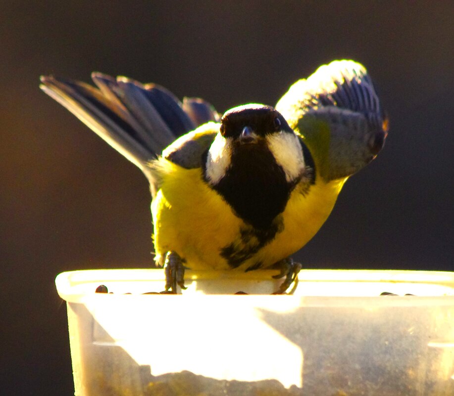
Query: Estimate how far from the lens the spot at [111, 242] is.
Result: 47.8 cm.
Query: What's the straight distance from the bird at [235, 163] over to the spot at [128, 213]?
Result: 16.6 cm.
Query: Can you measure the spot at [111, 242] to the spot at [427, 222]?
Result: 12.8 cm.
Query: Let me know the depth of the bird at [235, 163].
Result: 32.1 cm.
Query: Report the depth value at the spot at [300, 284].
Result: 30.5 cm.
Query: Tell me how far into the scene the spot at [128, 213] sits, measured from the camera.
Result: 48.0 cm.
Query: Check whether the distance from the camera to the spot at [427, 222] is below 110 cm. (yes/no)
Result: Yes.
